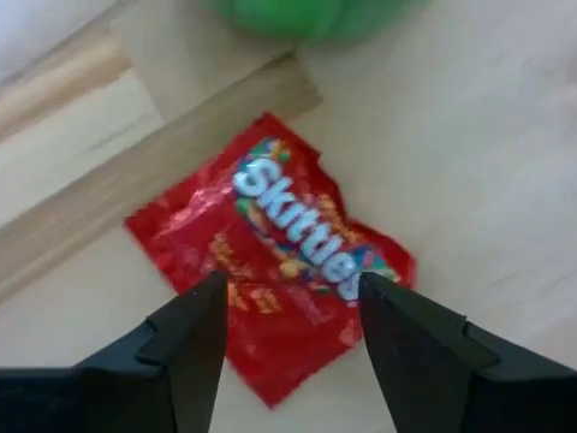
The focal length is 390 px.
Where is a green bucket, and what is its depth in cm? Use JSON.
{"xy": [278, 18], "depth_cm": 11.7}
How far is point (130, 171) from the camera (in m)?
0.139
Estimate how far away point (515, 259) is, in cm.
13.6
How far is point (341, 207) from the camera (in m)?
0.132
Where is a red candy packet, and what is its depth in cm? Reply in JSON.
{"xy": [251, 221], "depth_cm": 13.0}
